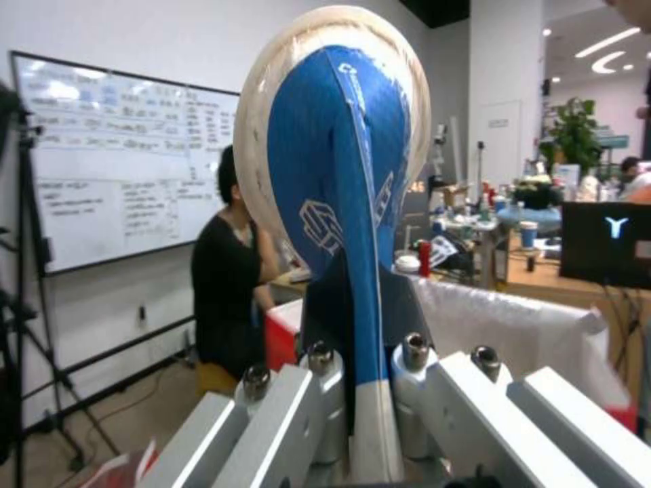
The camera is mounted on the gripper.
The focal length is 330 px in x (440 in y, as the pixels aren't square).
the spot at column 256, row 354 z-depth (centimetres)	164.8
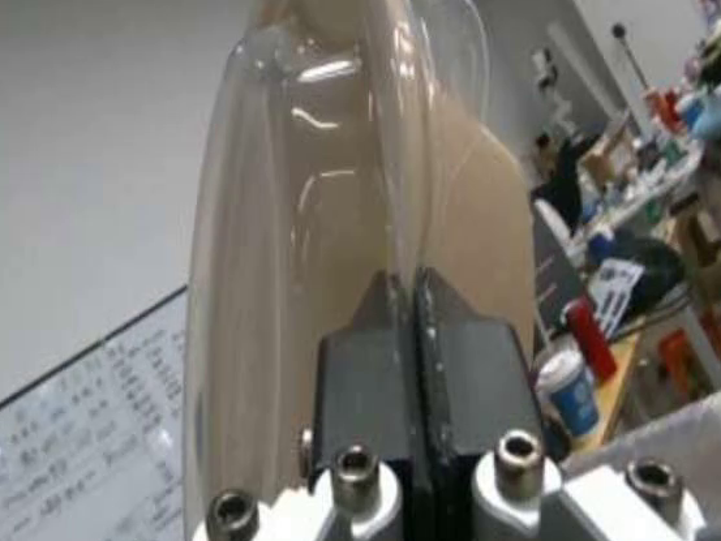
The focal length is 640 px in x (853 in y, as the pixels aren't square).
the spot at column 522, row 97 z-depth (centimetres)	636.8
